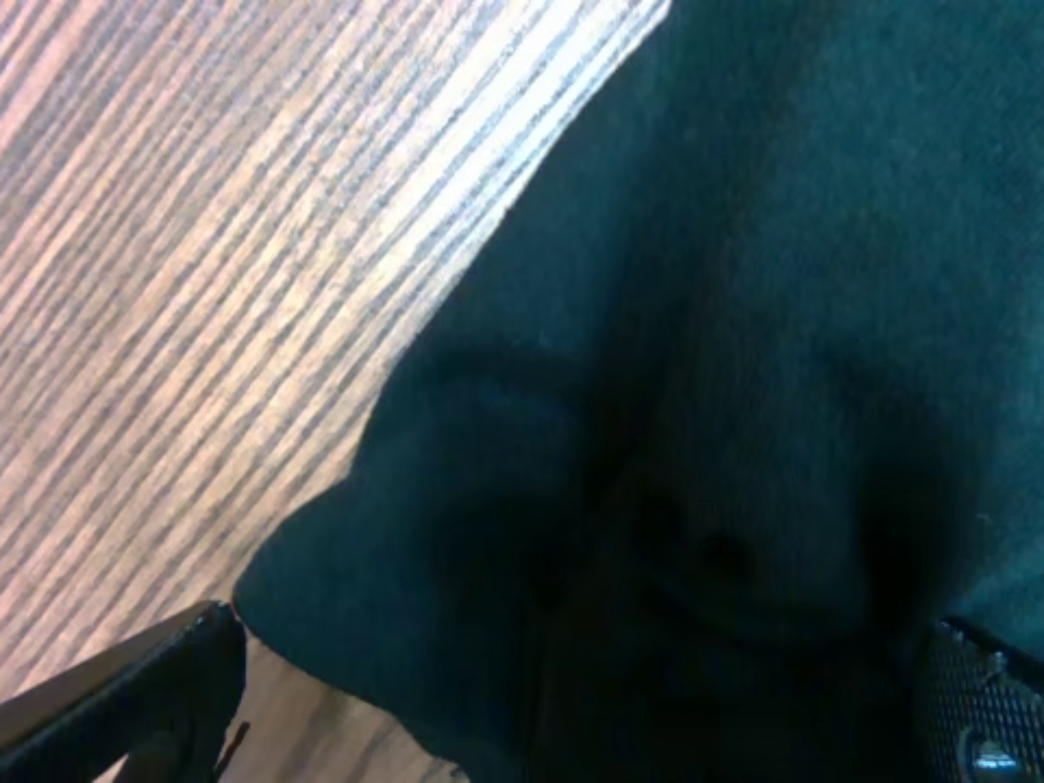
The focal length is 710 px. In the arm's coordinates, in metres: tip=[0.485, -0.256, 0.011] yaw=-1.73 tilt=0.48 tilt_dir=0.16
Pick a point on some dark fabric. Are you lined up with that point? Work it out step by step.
Dark fabric: pixel (834, 381)
Where the gripper would land: (587, 622)
Error right in the picture ≈ 0.033 m
Error up in the picture ≈ 0.035 m
Picture right, in the arm's axes = (cos(yaw), sin(yaw)) = (cos(-1.73), sin(-1.73)) = (-0.159, -0.987)
Picture up, in the arm's axes = (-sin(yaw), cos(yaw)) = (0.987, -0.159)
Move = error right · picture right + error up · picture up = 0.033 · (-0.159, -0.987) + 0.035 · (0.987, -0.159) = (0.029, -0.038) m
Goal = tip + move = (0.485, -0.256) + (0.029, -0.038) = (0.514, -0.294) m
Length of the move = √(0.029² + (-0.038)²) = 0.048 m
Lined up (within 0.02 m)? 0.048 ≥ 0.02, so no
